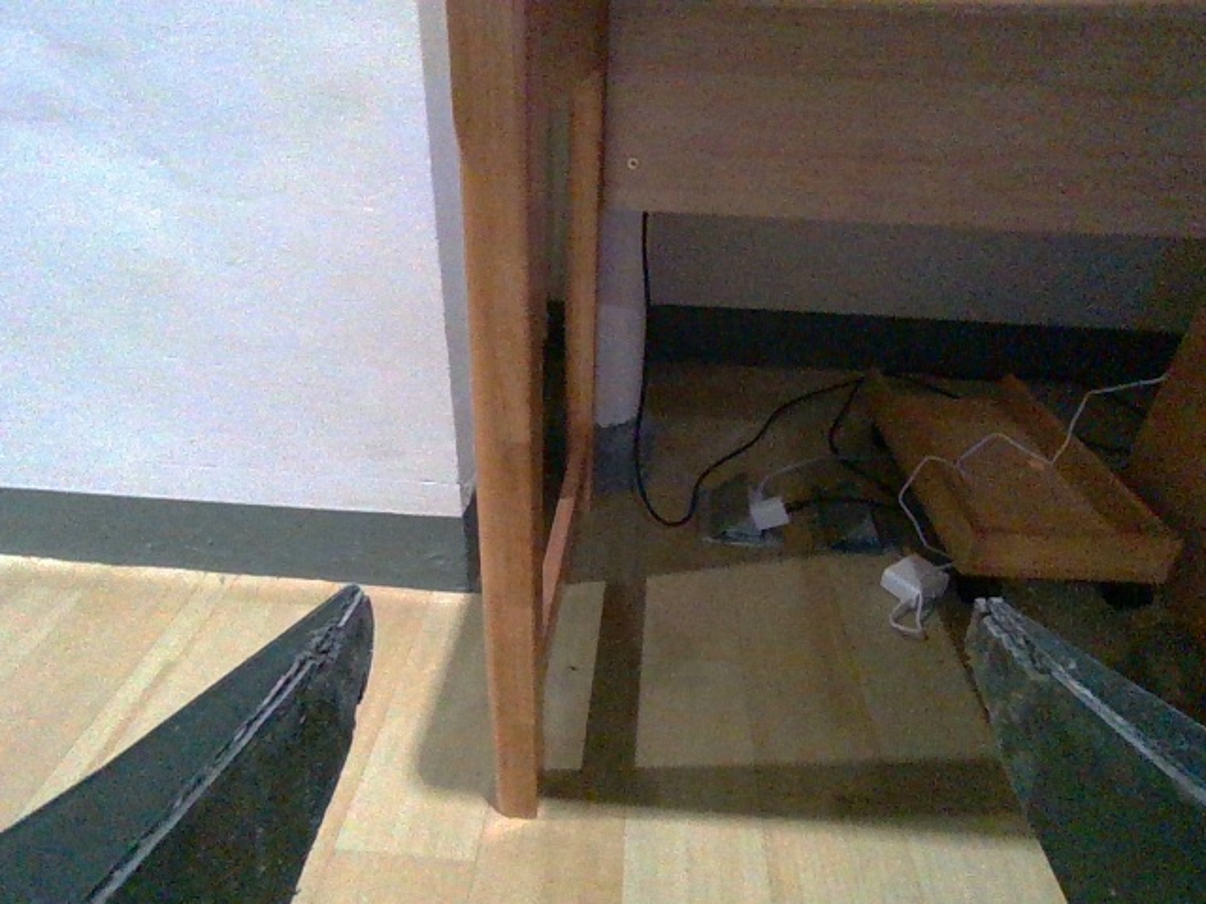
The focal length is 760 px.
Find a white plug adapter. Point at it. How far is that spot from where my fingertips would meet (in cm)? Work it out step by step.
Where the fingertips would meet: pixel (668, 621), depth: about 10.2 cm
White plug adapter: pixel (914, 579), depth: about 92.4 cm
Ahead = object depth - fingertip depth = 92.4 - 10.2 = 82.2 cm
Right of the fingertips: about 37.6 cm
Down from the fingertips: about 12.2 cm
Distance = sqrt(ahead^2 + right^2 + down^2) = sqrt(82.2^2 + 37.6^2 + 12.2^2) = 91.2 cm
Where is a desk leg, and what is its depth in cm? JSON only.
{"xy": [494, 417], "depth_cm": 43.8}
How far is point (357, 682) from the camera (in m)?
0.096
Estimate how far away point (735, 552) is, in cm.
98.8
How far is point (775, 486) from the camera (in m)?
1.134
